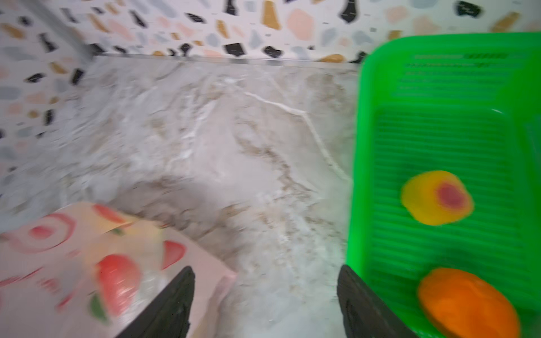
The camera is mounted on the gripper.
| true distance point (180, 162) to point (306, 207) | 27 cm. |
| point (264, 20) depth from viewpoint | 39 cm. |
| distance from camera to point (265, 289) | 28 cm. |
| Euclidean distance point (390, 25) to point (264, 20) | 24 cm. |
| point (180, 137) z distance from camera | 42 cm. |
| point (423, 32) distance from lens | 33 cm. |
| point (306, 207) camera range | 31 cm. |
